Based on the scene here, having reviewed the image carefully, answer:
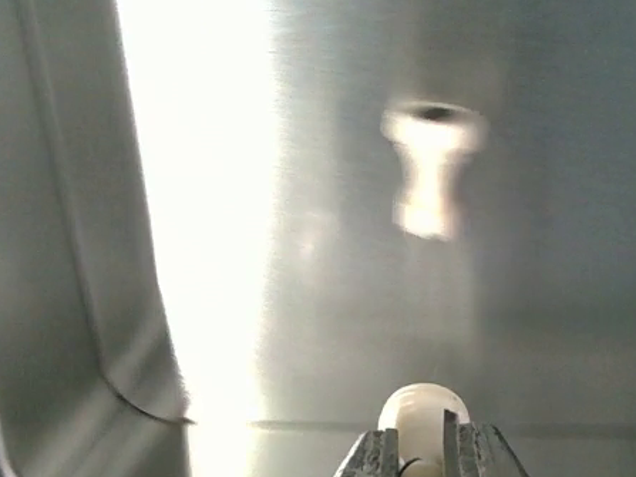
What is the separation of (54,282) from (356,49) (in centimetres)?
9.1

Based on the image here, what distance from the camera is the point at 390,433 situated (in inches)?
3.47

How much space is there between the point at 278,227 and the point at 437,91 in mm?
51

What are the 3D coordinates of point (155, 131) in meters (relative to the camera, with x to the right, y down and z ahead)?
(-0.037, -0.025, 0.152)

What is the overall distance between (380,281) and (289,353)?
3.3 cm

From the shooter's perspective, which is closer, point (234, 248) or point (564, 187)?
point (564, 187)

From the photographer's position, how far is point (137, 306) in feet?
0.56

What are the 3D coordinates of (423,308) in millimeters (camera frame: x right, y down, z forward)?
(27, 18, 156)

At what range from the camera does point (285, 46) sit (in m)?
0.14

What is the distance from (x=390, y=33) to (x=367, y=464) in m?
0.09

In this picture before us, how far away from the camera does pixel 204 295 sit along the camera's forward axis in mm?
165

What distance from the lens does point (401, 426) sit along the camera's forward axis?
0.324ft

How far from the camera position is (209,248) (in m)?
0.16

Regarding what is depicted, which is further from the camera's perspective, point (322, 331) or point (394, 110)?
point (322, 331)

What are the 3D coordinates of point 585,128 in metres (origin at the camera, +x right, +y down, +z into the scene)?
(0.061, -0.025, 0.133)

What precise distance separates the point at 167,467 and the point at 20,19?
0.11 metres

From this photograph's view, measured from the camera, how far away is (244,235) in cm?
15.7

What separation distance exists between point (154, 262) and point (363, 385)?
0.208ft

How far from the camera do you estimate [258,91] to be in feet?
0.47

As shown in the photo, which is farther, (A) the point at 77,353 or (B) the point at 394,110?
(A) the point at 77,353

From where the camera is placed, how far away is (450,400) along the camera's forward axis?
103 millimetres
